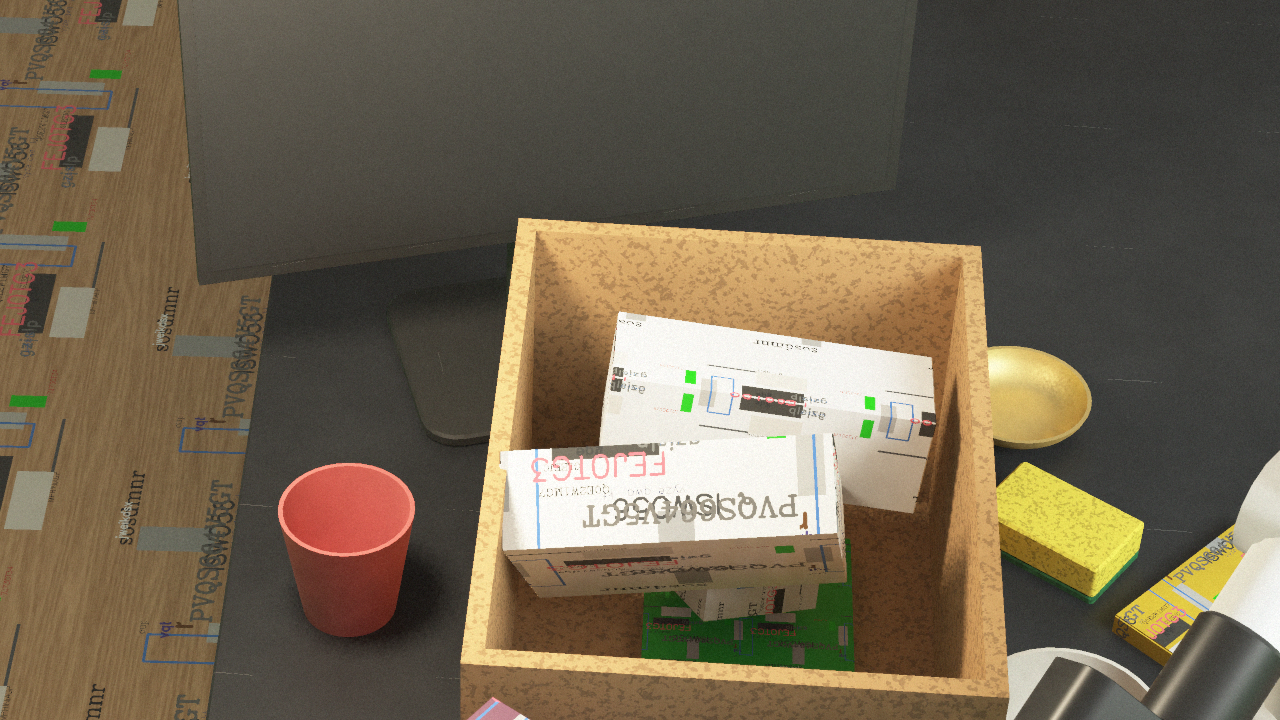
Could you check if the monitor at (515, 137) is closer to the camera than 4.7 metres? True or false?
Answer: True.
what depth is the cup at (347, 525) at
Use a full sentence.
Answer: Measured from the camera, the cup at (347, 525) is 1.96 metres away.
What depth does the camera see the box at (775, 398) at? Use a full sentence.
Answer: Relative to the camera, the box at (775, 398) sits at a depth of 1.83 metres.
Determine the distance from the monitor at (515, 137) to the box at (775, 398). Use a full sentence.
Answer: Between the monitor at (515, 137) and the box at (775, 398), the distance is 0.31 metres.
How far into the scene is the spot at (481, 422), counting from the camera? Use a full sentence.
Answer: The camera sees the spot at (481, 422) at a depth of 2.08 metres.
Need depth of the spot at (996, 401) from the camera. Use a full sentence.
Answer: The camera sees the spot at (996, 401) at a depth of 2.13 metres.
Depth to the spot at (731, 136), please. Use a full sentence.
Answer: The camera sees the spot at (731, 136) at a depth of 2.07 metres.
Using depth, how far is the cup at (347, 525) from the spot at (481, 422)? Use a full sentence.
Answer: The distance from the cup at (347, 525) to the spot at (481, 422) is 0.17 metres.
